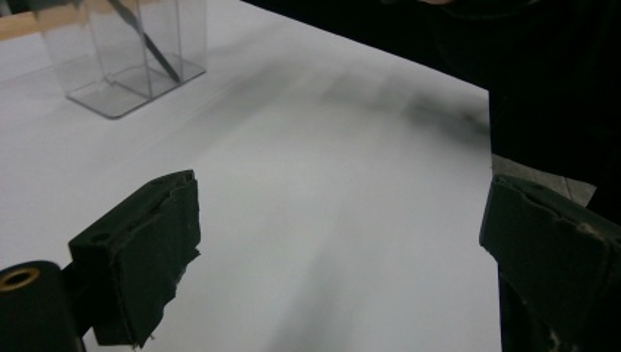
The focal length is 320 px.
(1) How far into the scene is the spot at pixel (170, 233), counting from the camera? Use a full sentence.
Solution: The z-distance from the camera to the spot at pixel (170, 233) is 7.8 cm.
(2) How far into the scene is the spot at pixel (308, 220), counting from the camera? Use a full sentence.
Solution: The z-distance from the camera to the spot at pixel (308, 220) is 23.5 cm.
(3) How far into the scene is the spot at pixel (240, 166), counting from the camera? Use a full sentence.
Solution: The z-distance from the camera to the spot at pixel (240, 166) is 26.1 cm.
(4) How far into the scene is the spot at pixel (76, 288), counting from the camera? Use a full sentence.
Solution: The z-distance from the camera to the spot at pixel (76, 288) is 6.0 cm.
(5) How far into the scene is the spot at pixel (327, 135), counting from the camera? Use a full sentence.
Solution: The z-distance from the camera to the spot at pixel (327, 135) is 31.6 cm.
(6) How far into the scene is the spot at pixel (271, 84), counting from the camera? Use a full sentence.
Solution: The z-distance from the camera to the spot at pixel (271, 84) is 36.7 cm.
